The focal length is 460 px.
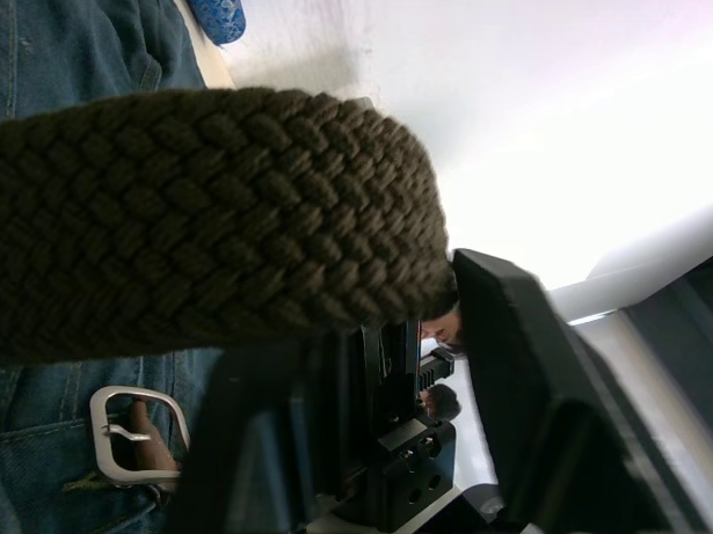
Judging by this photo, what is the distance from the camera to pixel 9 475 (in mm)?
123

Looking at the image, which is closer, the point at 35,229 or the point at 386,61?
the point at 35,229

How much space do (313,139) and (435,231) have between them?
0.03 meters

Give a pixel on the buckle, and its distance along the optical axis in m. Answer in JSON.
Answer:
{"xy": [137, 434], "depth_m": 0.164}

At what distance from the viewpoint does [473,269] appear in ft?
0.28

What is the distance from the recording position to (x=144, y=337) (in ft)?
0.21

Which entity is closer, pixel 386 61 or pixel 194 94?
pixel 194 94

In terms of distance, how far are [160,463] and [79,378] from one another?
0.04 meters

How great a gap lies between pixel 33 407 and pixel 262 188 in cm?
12.4

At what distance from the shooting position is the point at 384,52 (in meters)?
0.79

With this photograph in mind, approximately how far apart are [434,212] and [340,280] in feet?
0.08

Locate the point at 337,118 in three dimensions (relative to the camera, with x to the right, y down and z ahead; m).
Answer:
(-0.003, -0.022, 0.066)

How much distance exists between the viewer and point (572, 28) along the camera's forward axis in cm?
83.0

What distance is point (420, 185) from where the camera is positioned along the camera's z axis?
0.07 m

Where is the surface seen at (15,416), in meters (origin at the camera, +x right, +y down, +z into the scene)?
(-0.098, 0.043, 0.128)

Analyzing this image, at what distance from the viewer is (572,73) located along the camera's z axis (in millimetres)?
934

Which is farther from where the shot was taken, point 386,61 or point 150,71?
point 386,61

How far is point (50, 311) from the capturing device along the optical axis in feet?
0.21
